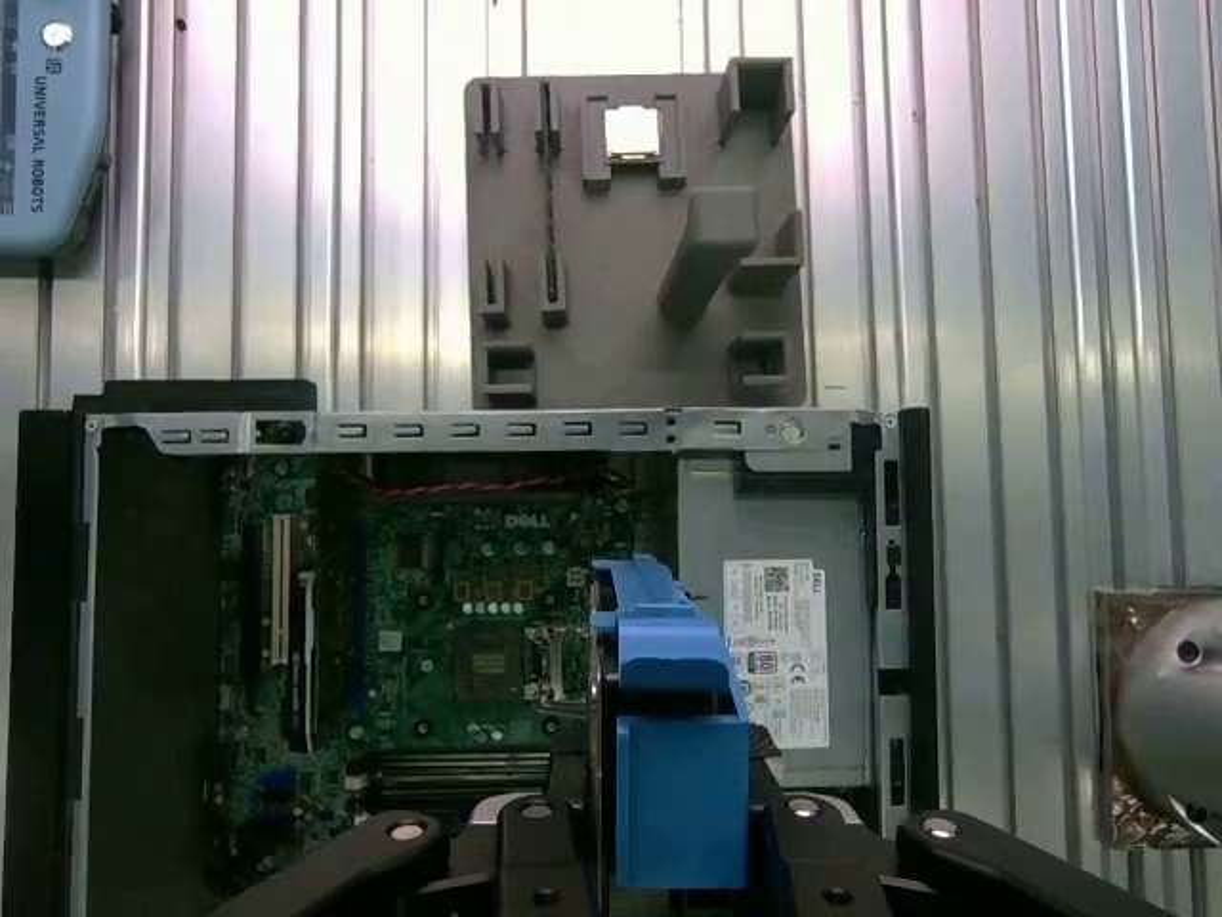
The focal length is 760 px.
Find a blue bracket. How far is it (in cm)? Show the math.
Position in the image: (680, 765)
Opposite edges: (618, 728), (747, 716)
Apparent size = sqrt((747 - 618)**2 + (728 - 716)**2) = 130 px
Actual size ~ 2.1 cm
Depth = focal length * actual size / apparent size = 760 * 2.1 / 130 = 12.3 cm
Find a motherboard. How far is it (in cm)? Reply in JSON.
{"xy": [405, 639], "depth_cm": 44.7}
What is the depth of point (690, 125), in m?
0.480
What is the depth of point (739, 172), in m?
0.480
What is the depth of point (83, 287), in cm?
47.0
